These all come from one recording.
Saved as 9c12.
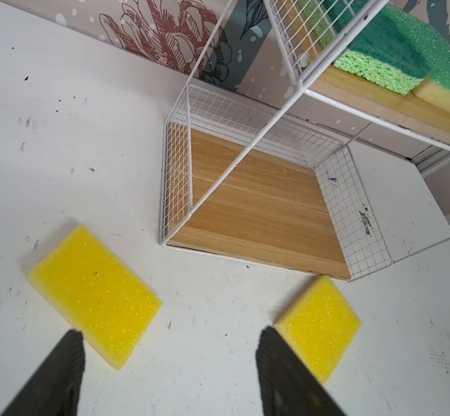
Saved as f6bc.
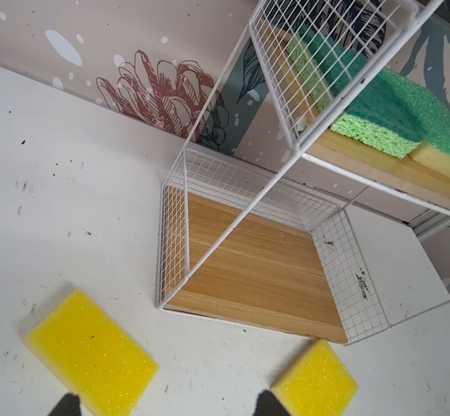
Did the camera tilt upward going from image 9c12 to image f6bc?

Yes.

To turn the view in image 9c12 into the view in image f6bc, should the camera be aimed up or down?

Up.

